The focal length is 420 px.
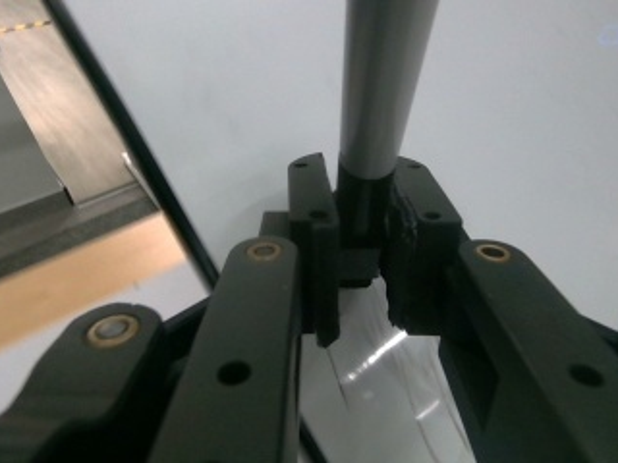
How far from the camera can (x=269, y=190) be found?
112 mm

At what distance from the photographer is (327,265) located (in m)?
0.084

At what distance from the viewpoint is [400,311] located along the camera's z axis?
9.1 cm

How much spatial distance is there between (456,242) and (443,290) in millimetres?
11

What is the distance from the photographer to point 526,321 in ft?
0.201

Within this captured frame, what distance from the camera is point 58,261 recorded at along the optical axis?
350 millimetres

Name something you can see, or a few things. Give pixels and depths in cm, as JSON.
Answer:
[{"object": "grey marker", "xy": [381, 99], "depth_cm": 7.5}]

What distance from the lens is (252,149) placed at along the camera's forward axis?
114 mm

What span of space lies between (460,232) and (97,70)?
0.095 m

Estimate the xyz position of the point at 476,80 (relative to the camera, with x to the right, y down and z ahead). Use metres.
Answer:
(0.062, -0.057, 0.153)

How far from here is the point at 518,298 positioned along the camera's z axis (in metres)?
0.066

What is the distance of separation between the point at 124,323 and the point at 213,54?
8.2 cm

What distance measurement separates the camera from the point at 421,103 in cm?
14.0

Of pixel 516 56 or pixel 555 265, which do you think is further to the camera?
pixel 516 56

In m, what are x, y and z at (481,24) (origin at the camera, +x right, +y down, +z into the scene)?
(0.069, -0.083, 0.164)

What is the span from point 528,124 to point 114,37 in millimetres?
142

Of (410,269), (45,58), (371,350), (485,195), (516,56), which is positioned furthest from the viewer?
(45,58)

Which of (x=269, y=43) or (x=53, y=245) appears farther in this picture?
(x=53, y=245)
